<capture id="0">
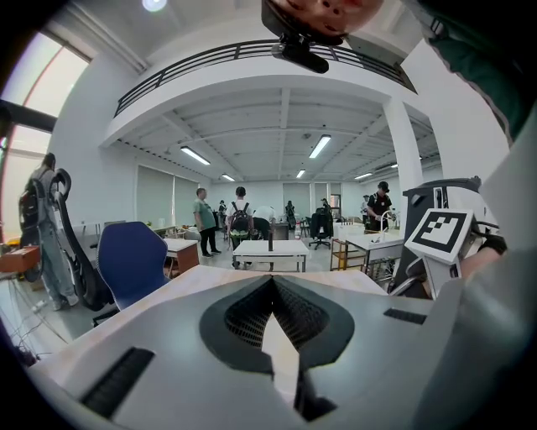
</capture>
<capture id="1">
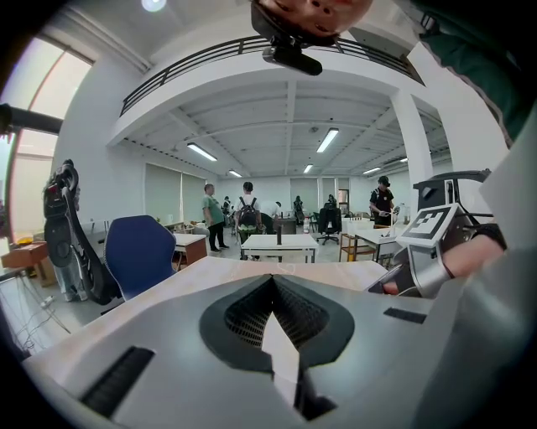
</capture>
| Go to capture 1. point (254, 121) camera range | 2.21 m. |
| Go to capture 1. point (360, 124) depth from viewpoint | 2.05 m. |
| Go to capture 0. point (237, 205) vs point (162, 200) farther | Point (162, 200). |
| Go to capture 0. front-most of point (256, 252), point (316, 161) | Point (256, 252). |
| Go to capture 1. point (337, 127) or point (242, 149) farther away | Point (242, 149). |
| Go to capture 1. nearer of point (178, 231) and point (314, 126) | Point (314, 126). |
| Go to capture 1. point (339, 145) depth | 3.20 m. |
